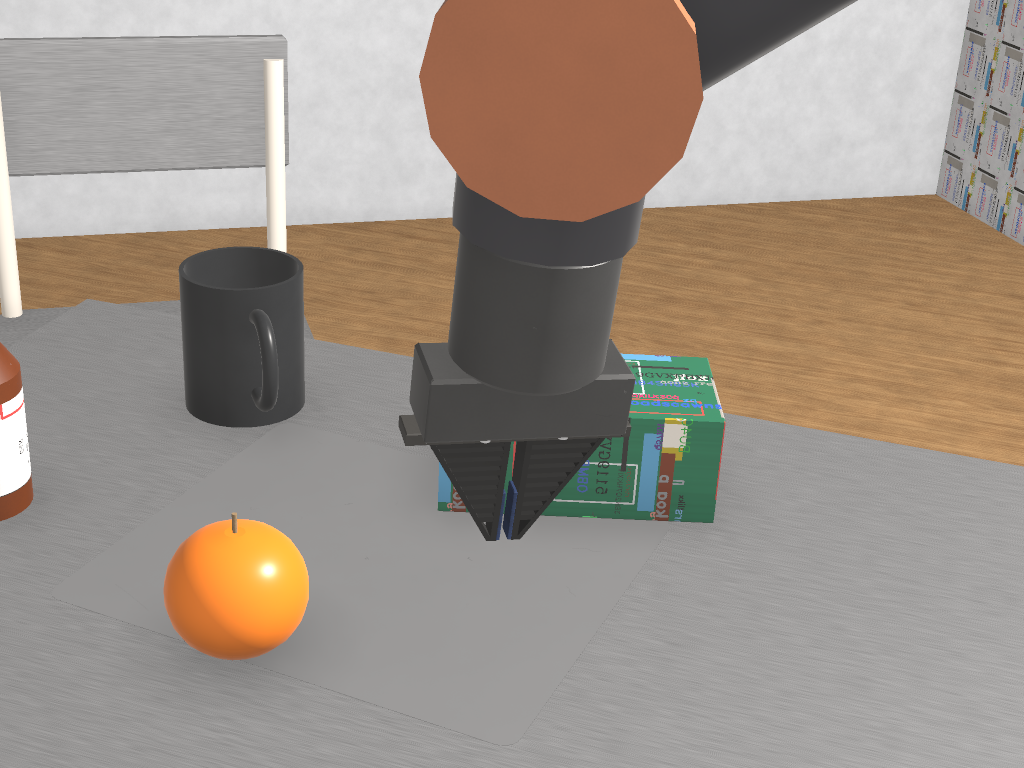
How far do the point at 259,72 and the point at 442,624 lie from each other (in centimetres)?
146.1

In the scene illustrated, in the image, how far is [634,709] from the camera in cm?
70.5

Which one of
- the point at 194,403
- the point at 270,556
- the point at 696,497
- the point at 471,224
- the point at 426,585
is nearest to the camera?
the point at 471,224

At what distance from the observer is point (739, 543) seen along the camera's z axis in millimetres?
848

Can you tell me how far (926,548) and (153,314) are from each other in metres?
0.587

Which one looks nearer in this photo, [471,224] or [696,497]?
[471,224]

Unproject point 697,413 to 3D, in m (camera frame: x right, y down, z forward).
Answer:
(0.106, 0.017, 0.845)

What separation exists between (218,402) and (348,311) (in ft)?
8.041

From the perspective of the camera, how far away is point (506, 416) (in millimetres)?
609

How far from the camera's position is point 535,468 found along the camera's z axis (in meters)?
0.640

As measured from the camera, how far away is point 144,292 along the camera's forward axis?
342.3 cm

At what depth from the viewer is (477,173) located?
0.518 m

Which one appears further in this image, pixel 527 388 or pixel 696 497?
pixel 696 497

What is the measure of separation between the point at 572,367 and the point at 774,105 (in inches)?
145.97

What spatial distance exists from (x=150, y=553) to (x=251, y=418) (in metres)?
0.158

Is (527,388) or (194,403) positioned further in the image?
(194,403)

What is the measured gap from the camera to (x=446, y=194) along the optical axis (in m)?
3.978

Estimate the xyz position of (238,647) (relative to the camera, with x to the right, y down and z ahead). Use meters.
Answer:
(-0.129, 0.125, 0.699)

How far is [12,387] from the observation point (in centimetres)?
81.2

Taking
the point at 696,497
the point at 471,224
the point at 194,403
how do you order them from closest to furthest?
the point at 471,224 → the point at 696,497 → the point at 194,403

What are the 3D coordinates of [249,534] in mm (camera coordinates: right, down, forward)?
(-126, 72, 709)

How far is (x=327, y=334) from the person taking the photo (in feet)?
10.679

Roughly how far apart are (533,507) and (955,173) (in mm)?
3934
